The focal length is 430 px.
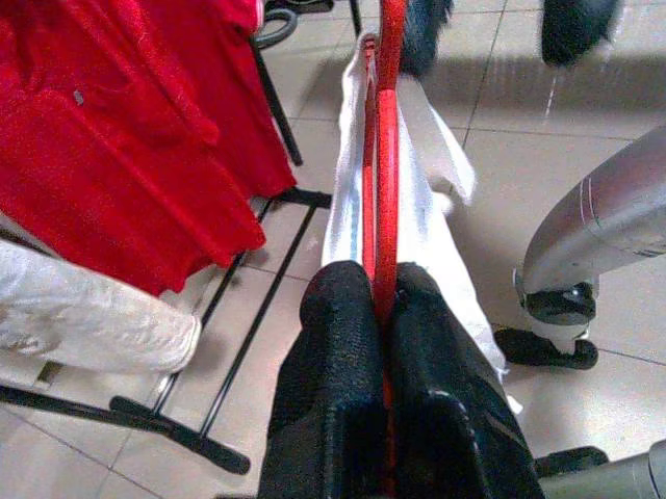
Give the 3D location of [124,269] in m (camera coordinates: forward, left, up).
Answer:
(0.740, 0.376, -0.037)

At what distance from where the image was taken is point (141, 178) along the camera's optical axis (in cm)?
65.1

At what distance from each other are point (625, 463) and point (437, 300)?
15.67 inches

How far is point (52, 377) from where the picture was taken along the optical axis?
3.667 feet

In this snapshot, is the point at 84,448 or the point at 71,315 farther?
the point at 84,448

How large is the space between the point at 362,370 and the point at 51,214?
70.3 centimetres

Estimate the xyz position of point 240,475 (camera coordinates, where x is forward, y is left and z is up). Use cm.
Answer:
(84.8, 19.7, -45.8)

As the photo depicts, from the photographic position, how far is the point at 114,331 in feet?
1.834

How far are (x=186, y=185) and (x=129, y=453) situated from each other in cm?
64.0

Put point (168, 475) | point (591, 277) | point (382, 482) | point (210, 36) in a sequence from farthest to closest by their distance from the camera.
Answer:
point (168, 475) → point (210, 36) → point (591, 277) → point (382, 482)

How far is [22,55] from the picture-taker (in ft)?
1.618

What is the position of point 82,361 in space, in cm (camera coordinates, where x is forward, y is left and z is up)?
(59.7, 36.4, -16.1)

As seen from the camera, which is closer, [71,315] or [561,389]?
[71,315]

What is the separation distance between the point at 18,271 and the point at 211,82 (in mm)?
435

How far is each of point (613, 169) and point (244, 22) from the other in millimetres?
575

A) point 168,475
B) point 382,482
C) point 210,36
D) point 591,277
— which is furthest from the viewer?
point 168,475

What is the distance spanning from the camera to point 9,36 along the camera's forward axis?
47.4 cm

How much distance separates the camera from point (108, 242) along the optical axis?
2.274ft

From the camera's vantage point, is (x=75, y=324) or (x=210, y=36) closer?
(x=75, y=324)

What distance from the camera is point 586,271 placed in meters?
0.480

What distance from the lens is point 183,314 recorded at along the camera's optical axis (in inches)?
25.60

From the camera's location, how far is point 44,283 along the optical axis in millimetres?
461
